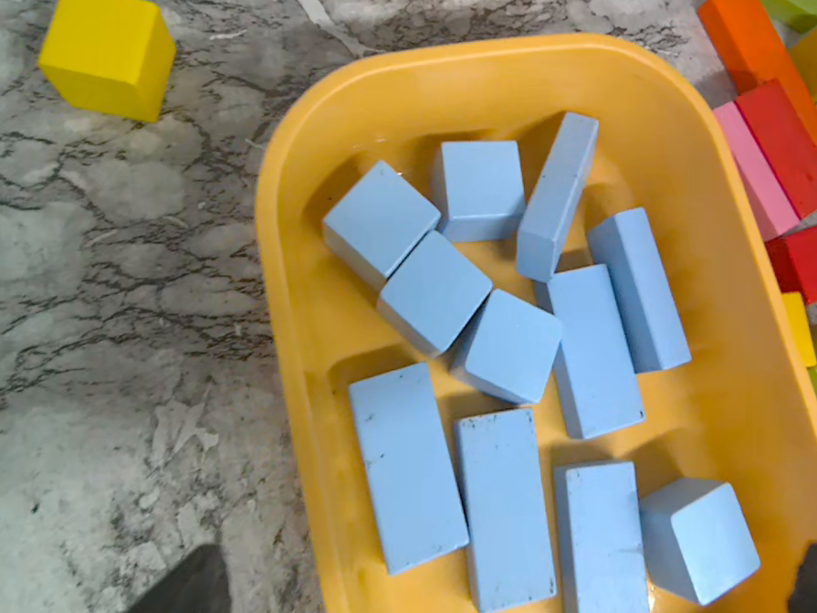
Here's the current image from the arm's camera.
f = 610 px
Swinging the camera right or left: which one points it more away from the yellow cube at (108, 54)? right
With x increasing rightward in the image, would sorting the list [the yellow cube at (108, 54), the blue block at (497, 438)] by ascending x leave it unchanged? yes
